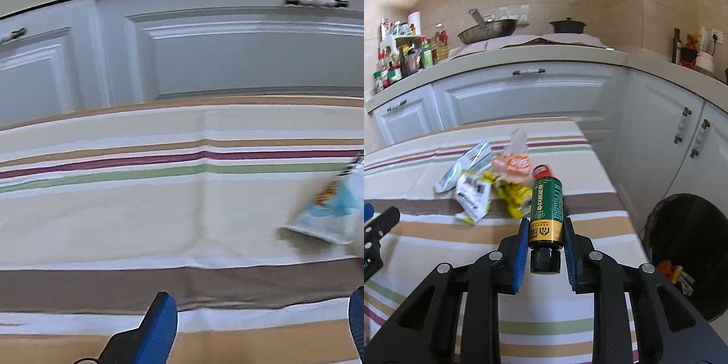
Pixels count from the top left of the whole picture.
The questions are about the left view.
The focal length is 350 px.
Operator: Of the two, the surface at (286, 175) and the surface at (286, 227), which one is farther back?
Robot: The surface at (286, 175).
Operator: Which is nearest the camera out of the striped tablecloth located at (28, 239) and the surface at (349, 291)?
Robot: The surface at (349, 291).
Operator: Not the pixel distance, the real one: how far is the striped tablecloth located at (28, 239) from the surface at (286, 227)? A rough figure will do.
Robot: ~172 mm.
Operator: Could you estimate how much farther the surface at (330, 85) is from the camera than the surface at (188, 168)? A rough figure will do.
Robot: ~382 mm.
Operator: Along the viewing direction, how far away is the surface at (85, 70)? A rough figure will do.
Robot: ~634 mm.
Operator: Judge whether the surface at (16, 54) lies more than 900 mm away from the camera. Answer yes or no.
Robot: No.
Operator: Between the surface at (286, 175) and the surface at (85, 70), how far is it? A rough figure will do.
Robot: ~510 mm.
